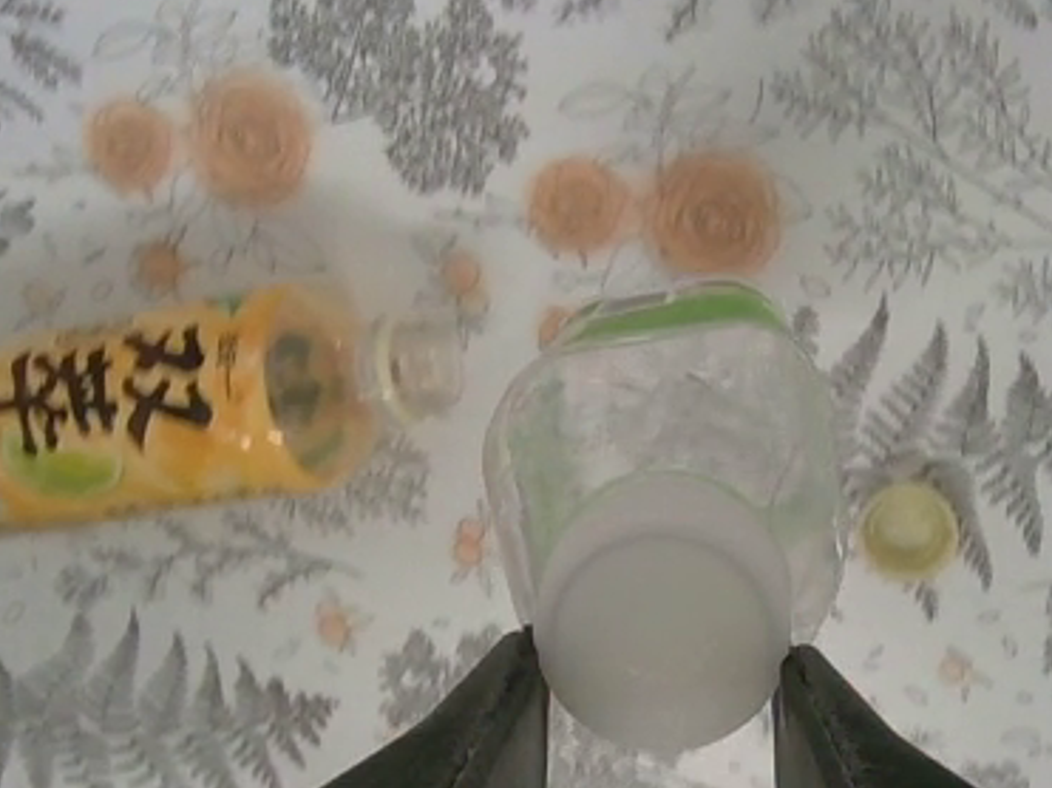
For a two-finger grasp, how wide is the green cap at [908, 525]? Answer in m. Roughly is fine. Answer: around 0.03 metres
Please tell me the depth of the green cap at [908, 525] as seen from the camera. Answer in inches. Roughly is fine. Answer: around 14 inches
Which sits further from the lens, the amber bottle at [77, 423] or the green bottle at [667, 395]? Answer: the amber bottle
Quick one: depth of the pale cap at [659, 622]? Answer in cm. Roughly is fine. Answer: around 14 centimetres
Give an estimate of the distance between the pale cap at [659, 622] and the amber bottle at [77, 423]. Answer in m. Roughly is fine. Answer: around 0.25 metres
